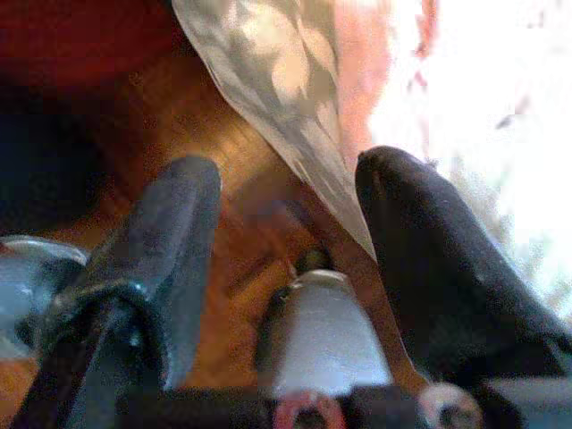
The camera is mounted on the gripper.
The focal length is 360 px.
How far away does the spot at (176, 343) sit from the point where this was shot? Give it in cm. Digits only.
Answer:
6.3
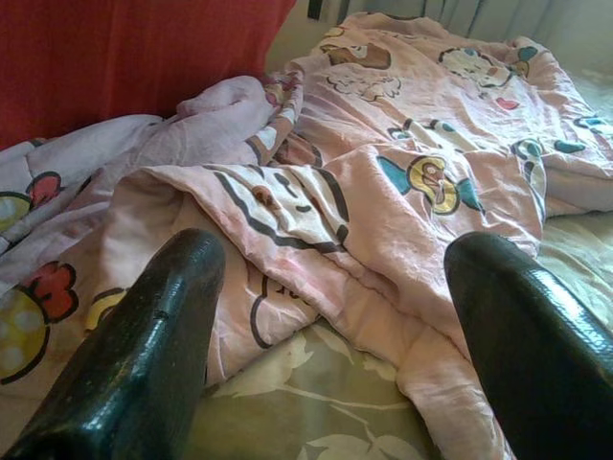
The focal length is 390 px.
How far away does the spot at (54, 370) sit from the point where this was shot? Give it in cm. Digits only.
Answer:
24.9
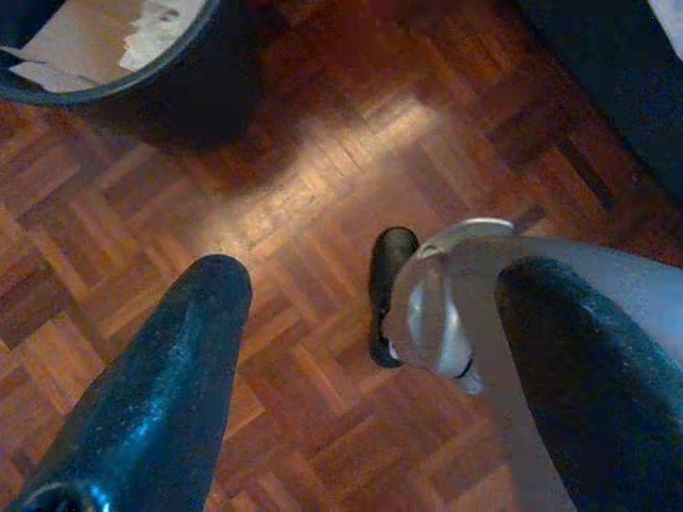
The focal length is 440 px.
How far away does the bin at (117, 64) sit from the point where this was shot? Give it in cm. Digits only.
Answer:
48.7
